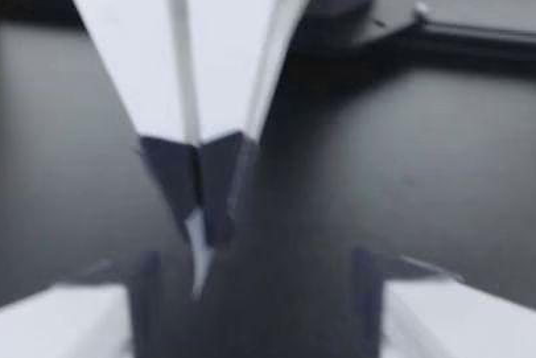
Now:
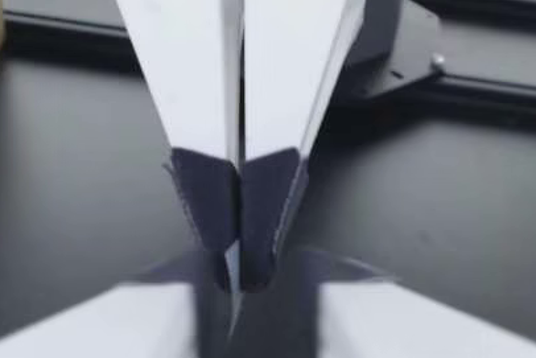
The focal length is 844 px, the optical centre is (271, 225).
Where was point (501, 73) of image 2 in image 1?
[483, 19]
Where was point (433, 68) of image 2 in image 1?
[416, 16]
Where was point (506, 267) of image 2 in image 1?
[491, 207]
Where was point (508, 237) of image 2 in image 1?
[493, 178]
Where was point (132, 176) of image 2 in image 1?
[124, 133]
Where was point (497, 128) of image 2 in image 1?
[480, 74]
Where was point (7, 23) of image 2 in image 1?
out of view
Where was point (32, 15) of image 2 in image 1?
out of view
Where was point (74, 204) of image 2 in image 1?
[68, 162]
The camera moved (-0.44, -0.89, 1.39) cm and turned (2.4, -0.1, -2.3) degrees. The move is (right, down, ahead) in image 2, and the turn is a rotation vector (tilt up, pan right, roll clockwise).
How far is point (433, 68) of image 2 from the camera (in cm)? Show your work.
Match in image 1: (416, 16)
Lens distortion: small
Without the rotation = (416, 16) rotated by (-2.4, 0.1, 2.3) degrees = (424, 59)
Disparity in x = 424 - 433 = -9 px, too small to triangulate
Depth by eye ≈ 60.3 cm
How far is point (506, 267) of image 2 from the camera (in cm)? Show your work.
Match in image 1: (491, 207)
Lens distortion: small
Without the rotation = (491, 207) rotated by (-2.4, 0.1, 2.3) degrees = (492, 251)
Disparity in y = 251 - 267 = -16 px
Pixels from centre = 251 - 225 = 26 px
Depth = (focal length · move down - pixels from centre · move ahead) / disparity = (844 · (-0.89) - 26 · 1.39) / (-16) = (-751.16 - 36.14) / (-16) = -787.3 / (-16) = 49.2 cm
